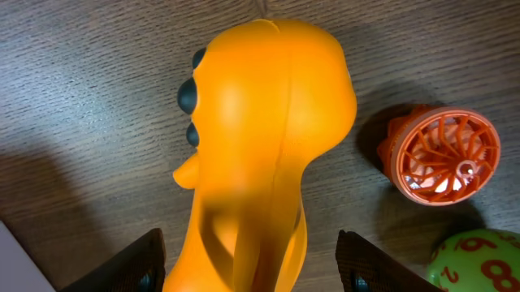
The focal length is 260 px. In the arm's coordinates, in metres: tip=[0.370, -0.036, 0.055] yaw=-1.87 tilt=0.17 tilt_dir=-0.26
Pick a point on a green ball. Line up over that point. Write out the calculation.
Green ball: at (474, 266)
Spot straight below the gripper: (257, 238)
Gap right in the image ≈ 0.106 m
Gap up in the image ≈ -0.030 m
Image right, in the arm's axes = (cos(yaw), sin(yaw)) = (cos(-1.87), sin(-1.87)) = (-0.295, -0.956)
Image up, in the arm's axes = (-sin(yaw), cos(yaw)) = (0.956, -0.295)
Move = gap right * image right + gap up * image up = 0.106 * (-0.295, -0.956) + (-0.030) * (0.956, -0.295) = (-0.060, -0.092) m
Goal = tip + move = (0.370, -0.036) + (-0.060, -0.092) = (0.310, -0.128) m
Length of the move = sqrt((-0.060)^2 + (-0.092)^2) = 0.110 m
Lined up already (within 0.02 m)? 0.110 >= 0.02, so no
